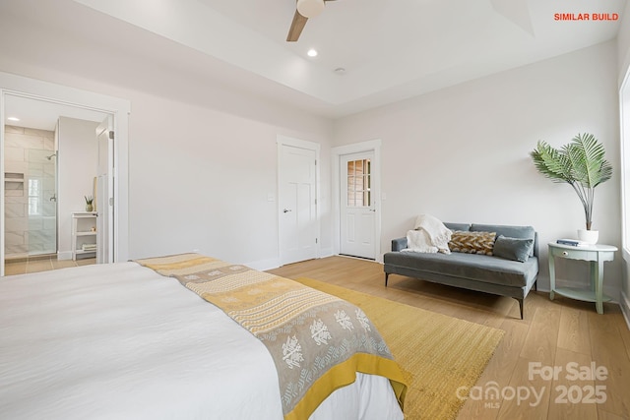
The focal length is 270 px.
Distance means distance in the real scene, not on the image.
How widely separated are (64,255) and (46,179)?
5.32 ft

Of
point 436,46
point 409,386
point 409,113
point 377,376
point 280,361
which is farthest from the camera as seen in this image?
point 409,113

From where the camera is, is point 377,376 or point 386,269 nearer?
point 377,376

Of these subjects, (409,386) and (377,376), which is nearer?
(377,376)

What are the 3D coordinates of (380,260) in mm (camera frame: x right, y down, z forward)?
(1137, 872, 4758)

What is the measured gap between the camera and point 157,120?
3217 millimetres

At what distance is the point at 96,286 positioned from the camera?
4.66ft

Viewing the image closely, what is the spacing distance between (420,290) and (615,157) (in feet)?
7.83

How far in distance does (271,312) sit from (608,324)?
300cm

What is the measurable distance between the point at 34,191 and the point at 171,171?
4304mm

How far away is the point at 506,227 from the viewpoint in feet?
10.6

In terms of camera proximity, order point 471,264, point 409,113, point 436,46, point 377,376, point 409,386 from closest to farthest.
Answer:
point 377,376 → point 409,386 → point 471,264 → point 436,46 → point 409,113

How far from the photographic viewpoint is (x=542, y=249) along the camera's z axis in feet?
10.5

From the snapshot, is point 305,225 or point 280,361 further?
point 305,225

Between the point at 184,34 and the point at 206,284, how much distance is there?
2686 millimetres

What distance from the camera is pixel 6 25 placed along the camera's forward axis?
2385mm

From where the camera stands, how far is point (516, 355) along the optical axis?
1.91 m

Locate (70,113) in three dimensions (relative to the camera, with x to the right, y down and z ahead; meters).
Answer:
(-4.03, -1.59, 4.52)

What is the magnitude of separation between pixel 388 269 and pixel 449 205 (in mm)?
1388

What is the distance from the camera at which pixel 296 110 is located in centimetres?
475

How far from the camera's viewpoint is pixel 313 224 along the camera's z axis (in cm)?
513

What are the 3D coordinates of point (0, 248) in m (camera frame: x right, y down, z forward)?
(-2.84, 0.35, 2.48)

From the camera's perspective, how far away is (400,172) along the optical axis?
444 centimetres
